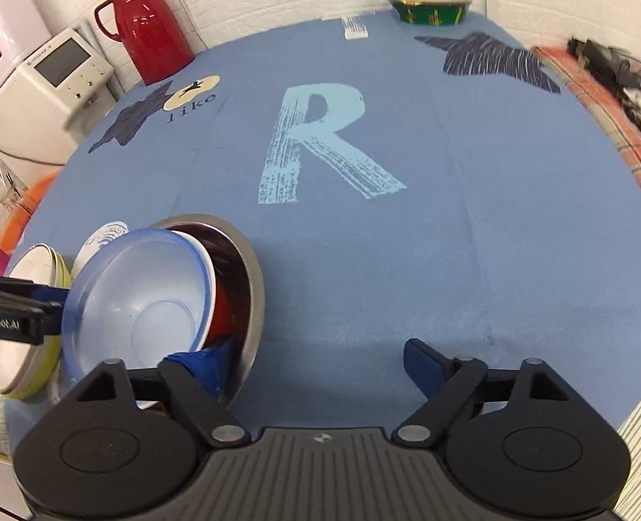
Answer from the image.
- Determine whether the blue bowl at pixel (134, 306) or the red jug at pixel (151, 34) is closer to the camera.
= blue bowl
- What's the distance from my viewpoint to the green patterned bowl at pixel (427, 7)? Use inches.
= 15.2
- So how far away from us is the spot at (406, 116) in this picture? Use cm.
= 27.0
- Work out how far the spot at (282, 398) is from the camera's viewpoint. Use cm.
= 16.3
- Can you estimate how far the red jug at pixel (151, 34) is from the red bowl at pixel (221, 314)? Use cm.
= 70.3
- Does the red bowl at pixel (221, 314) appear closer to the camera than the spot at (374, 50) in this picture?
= yes
